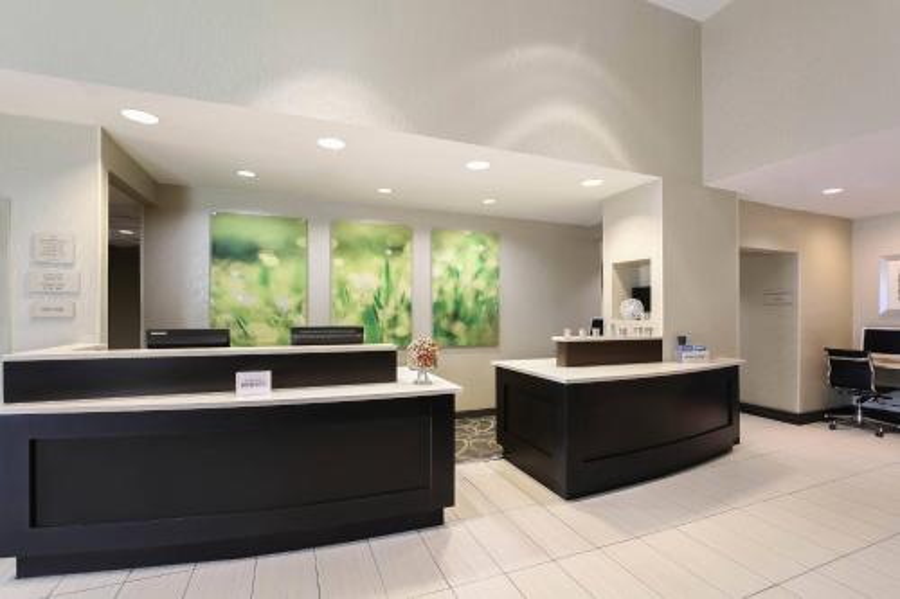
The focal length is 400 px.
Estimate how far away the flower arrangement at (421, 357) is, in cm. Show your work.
Endpoints: (423, 336), (423, 384)
Physical size ≈ 33.4 cm
Size in the image = 384 − 336 = 48 px
Depth = focal length × physical size ÷ size in the image = 400 × 33.4 ÷ 48 = 278.3 cm
